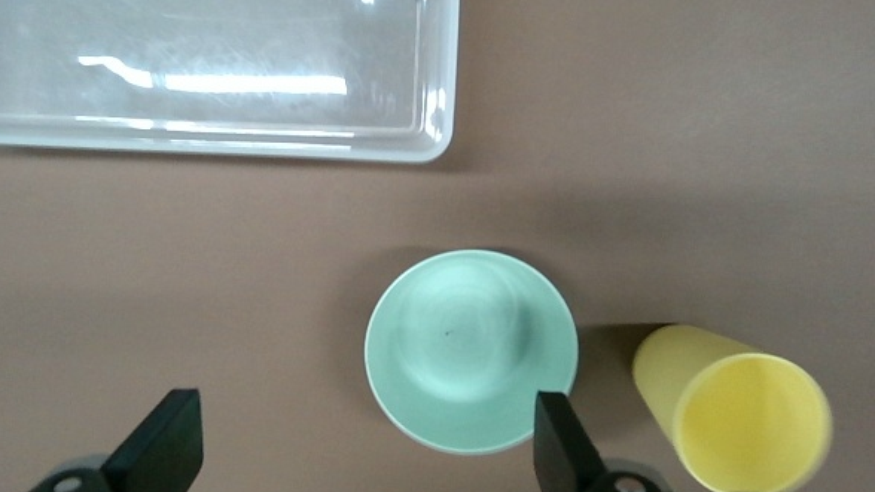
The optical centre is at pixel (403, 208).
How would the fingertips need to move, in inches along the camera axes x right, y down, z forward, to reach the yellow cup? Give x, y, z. (8.3, 2.4, 6.9)
